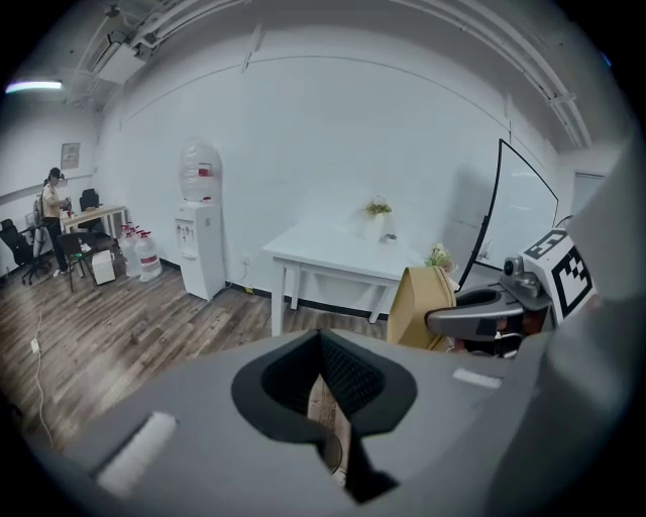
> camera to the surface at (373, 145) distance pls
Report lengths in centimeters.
The depth is 90.3cm.
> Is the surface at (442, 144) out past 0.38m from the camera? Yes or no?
yes
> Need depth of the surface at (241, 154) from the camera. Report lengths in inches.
About 39.6in.
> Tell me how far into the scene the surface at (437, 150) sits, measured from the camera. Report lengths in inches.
It's roughly 33.4in from the lens.
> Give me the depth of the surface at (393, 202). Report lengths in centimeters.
The surface at (393, 202) sits about 102.7cm away.
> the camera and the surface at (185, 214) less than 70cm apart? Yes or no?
no
